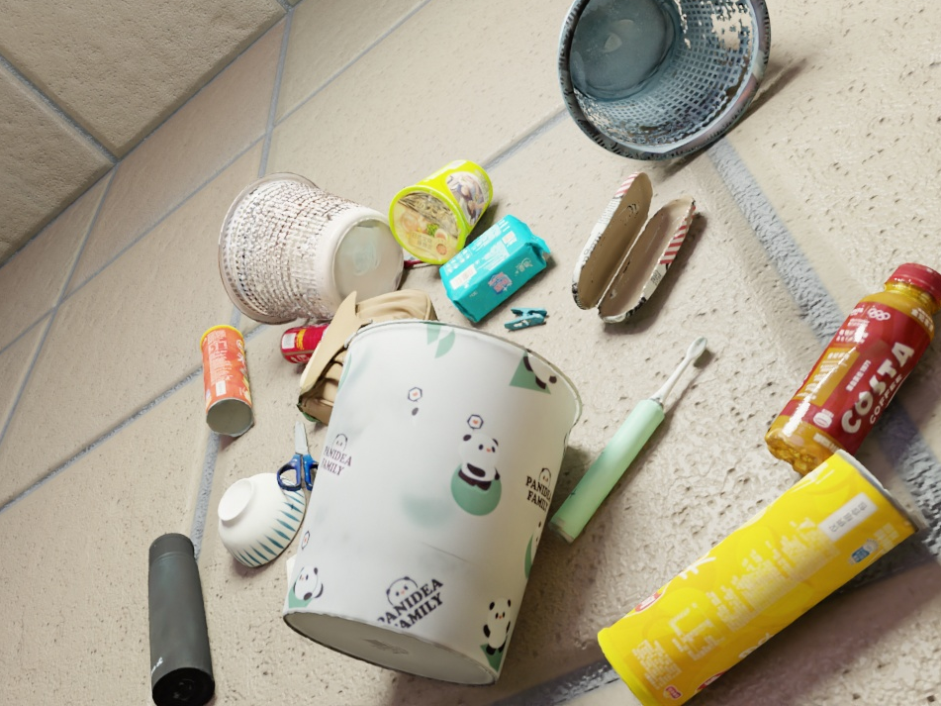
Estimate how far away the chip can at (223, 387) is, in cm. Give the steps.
Edge pixels: (222, 325), (232, 437)
True size across the line of sight ≈ 17.2 cm
Size in the image = √((232 − 222)² + (437 − 325)²) = 112 px
Focal length ≈ 910 px
Distance from the camera = focal length × true size ÷ size in the image = 910 × 17.2 ÷ 112 = 139.8 cm
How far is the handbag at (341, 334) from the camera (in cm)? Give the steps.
Edge pixels: (299, 409), (424, 291)
True size across the line of sight ≈ 20.6 cm
Size in the image = √((424 − 299)² + (409 − 291)²) = 172 px
Distance from the camera = focal length × true size ÷ size in the image = 910 × 20.6 ÷ 172 = 109.0 cm
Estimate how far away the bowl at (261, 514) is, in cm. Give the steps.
Edge pixels: (261, 473), (261, 566)
True size across the line of sight ≈ 11.3 cm
Size in the image = 566 − 473 = 93 px
Distance from the camera = focal length × true size ÷ size in the image = 910 × 11.3 ÷ 93 = 110.6 cm
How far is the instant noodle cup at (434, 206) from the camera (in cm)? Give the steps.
Edge pixels: (396, 239), (492, 186)
True size across the line of sight ≈ 14.6 cm
Size in the image = √((492 − 396)² + (239 − 186)²) = 110 px
Distance from the camera = focal length × true size ÷ size in the image = 910 × 14.6 ÷ 110 = 120.8 cm
